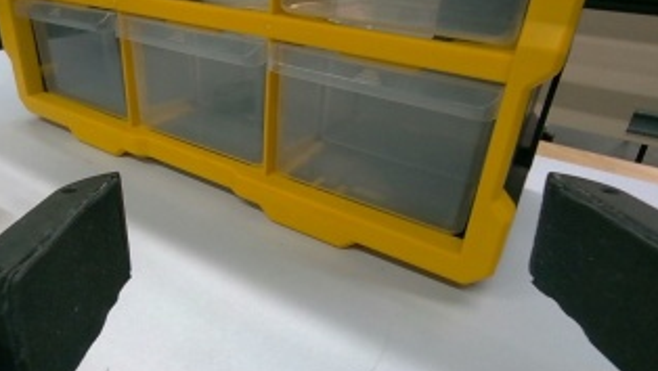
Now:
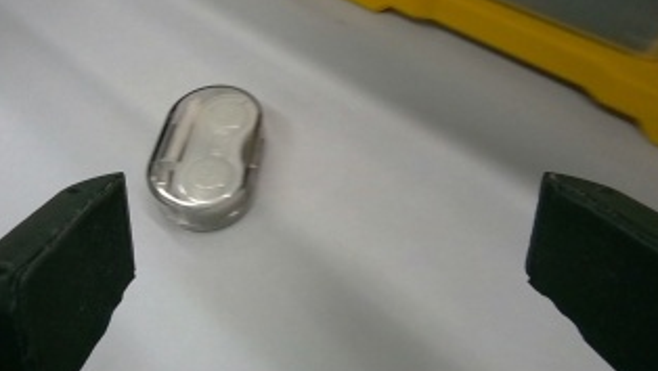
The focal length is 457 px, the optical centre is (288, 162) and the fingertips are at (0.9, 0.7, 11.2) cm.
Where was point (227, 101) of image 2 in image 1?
out of view
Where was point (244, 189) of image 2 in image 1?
out of view
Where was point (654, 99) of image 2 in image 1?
[262, 189]
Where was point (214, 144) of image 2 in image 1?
out of view
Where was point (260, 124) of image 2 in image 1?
out of view
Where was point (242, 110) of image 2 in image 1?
out of view
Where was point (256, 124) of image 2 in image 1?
out of view
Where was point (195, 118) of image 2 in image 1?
out of view
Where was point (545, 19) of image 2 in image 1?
[207, 149]
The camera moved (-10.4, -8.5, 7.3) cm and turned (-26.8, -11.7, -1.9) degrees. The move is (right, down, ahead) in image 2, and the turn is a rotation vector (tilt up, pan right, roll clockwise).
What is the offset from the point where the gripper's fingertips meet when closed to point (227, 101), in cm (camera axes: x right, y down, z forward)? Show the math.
Match in image 1: out of view, so can't triangulate
Estimated depth: about 19.2 cm
Right of the camera = (x - centre x) * depth / focal length = (227 - 288) * 19.2 / 457 = -2.6 cm
Down from the camera = (y - centre y) * depth / focal length = (101 - 162) * 19.2 / 457 = -2.6 cm
Offset = (right, down, depth) - fingertips = (-2.6, -2.6, 19.2) - (0.9, 0.7, 11.2) = (-3.5, -3.3, 8.0) cm
Is that point where the fingertips would close? no
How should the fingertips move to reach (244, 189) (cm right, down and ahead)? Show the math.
Match in image 1: out of view, so can't triangulate
Estimated depth: about 17.0 cm
Right of the camera = (x - centre x) * depth / focal length = (244 - 288) * 17.0 / 457 = -1.6 cm
Down from the camera = (y - centre y) * depth / focal length = (189 - 162) * 17.0 / 457 = 1.0 cm
Offset = (right, down, depth) - fingertips = (-1.6, 1.0, 17.0) - (0.9, 0.7, 11.2) = (-2.5, 0.3, 5.8) cm
Is that point where the fingertips would close? no
